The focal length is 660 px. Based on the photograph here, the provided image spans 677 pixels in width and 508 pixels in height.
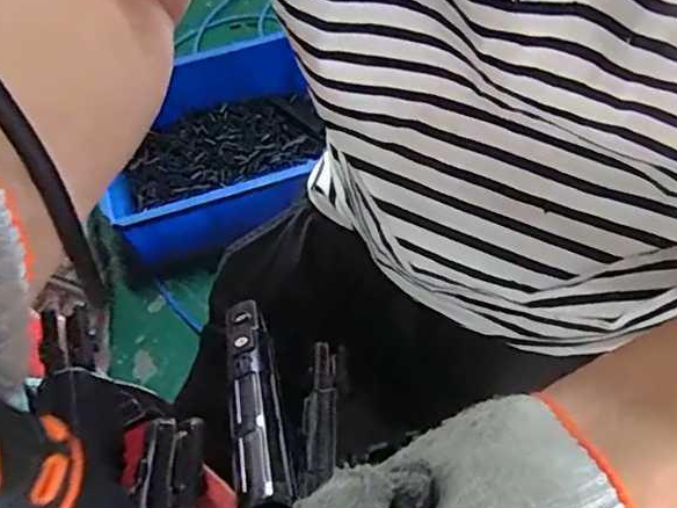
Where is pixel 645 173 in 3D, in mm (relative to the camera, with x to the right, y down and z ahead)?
(143, -38, 288)

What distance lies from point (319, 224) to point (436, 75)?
207mm

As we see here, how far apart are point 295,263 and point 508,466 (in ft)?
1.017

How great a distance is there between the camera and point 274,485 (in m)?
0.338

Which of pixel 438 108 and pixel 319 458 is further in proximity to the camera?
pixel 319 458

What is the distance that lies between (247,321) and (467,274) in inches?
7.23

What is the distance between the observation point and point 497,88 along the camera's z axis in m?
0.285

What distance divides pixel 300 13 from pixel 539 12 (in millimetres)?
110

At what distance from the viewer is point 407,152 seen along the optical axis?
0.345 meters

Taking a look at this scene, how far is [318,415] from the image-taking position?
0.378 m

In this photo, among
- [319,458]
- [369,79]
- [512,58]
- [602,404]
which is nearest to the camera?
[602,404]

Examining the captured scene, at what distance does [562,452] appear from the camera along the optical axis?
0.685 ft

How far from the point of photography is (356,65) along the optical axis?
1.029 feet

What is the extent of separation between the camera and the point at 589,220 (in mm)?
316

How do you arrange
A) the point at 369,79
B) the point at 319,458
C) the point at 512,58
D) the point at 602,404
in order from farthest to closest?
1. the point at 319,458
2. the point at 369,79
3. the point at 512,58
4. the point at 602,404

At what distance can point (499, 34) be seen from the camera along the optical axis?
0.255 meters

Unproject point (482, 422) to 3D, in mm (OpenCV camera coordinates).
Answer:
(52, 60, 231)

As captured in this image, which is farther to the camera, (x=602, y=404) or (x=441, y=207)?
(x=441, y=207)

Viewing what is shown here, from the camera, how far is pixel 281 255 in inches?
20.07

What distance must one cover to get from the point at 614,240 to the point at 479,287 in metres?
0.077

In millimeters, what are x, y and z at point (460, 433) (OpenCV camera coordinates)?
(45, 64, 234)

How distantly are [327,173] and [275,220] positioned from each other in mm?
65
